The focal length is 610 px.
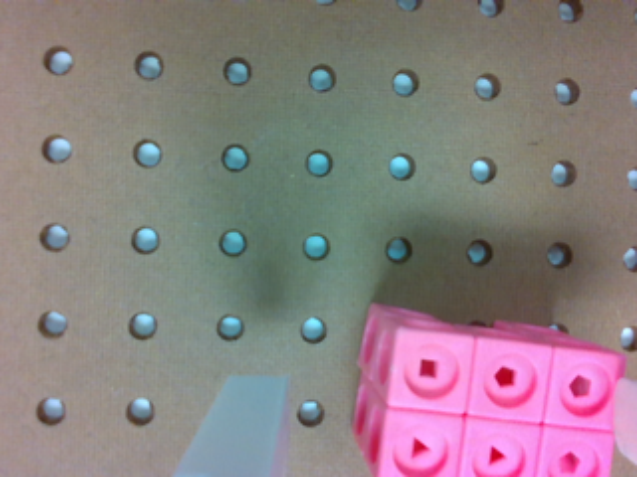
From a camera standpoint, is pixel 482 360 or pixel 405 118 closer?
pixel 482 360

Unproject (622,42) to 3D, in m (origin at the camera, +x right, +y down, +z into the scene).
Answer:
(0.094, -0.061, 0.192)

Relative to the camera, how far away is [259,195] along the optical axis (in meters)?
0.182

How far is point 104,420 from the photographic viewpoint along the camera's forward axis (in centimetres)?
18.0

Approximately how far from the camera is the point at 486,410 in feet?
0.491

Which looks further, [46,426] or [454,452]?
[46,426]

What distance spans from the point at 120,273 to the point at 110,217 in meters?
0.016

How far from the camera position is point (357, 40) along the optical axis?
0.184 meters

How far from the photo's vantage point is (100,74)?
0.581ft

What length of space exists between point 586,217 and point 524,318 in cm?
3.7

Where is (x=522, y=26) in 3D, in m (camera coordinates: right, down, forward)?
(0.062, -0.065, 0.189)

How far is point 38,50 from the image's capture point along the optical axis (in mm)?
176

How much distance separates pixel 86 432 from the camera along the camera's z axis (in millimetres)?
179

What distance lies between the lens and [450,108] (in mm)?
187

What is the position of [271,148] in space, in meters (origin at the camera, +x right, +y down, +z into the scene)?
(-0.014, -0.027, 0.182)

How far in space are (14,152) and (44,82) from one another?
0.022m

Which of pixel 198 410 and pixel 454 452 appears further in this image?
pixel 198 410

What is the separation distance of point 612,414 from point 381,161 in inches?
3.63

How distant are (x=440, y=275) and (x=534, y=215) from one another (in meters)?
0.035

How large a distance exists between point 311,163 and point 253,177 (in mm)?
18

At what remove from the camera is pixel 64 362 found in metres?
0.178
